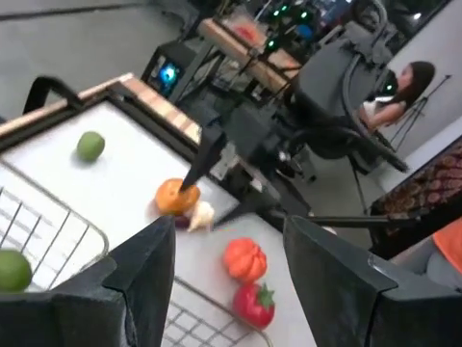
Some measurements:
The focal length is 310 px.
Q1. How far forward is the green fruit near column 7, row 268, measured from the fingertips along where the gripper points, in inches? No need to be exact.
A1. 7

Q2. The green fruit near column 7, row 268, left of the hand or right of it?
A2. left

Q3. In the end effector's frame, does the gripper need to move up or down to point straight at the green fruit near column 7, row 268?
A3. down

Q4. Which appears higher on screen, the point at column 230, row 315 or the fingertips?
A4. the fingertips

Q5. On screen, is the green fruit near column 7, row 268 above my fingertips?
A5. no

